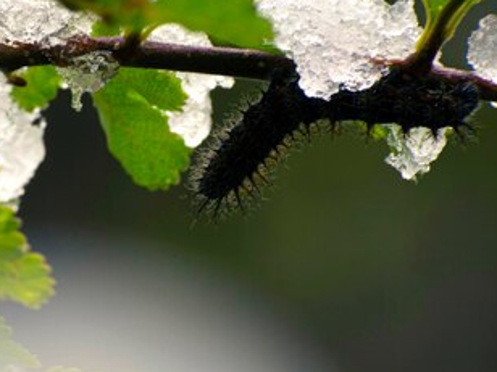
Question: How much is the distance from the black hairy caterpillar at pixel (300, 118) to the white ice crystal at pixel (338, 31) (mm)?
Answer: Roughly 12 millimeters.

Question: Depth estimate for the black hairy caterpillar at pixel (300, 118), please. Measure in mm.
Answer: Looks like 211 millimeters.

Question: How far from the camera would you say the white ice crystal at pixel (338, 31) is (mm)?
Answer: Maybe 212 millimeters.

Question: How far do you reckon pixel (147, 140) is from pixel (413, 68) (mm)?
Answer: I get 58 millimeters.

Question: How much further from the camera does pixel (147, 140) appear to be than pixel (489, 84) (mm)?
Answer: 46 millimeters farther.

